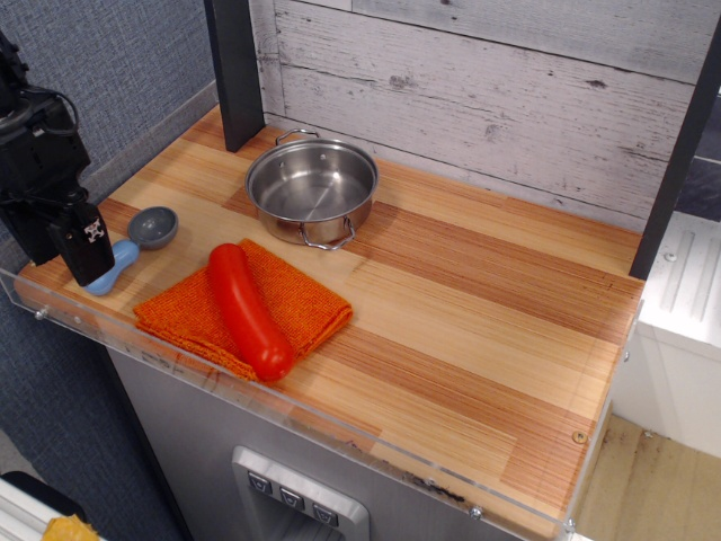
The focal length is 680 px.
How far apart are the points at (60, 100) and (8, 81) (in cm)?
2.9
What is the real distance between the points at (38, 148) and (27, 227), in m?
0.073
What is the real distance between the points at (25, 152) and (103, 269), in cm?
8.5
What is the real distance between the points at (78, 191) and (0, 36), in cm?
9.0
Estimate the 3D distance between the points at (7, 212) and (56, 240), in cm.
5.6
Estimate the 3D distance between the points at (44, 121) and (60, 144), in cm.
1.7
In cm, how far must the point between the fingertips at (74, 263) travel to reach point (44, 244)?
2.8
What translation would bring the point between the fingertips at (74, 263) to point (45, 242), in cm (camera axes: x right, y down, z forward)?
-2.3, -1.4, 0.8
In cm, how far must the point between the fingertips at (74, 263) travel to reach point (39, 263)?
2.9
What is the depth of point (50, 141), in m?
0.407
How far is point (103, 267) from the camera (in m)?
0.440
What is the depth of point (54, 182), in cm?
41.4
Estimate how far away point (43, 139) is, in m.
0.404
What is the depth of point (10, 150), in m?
0.390
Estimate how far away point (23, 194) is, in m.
0.407
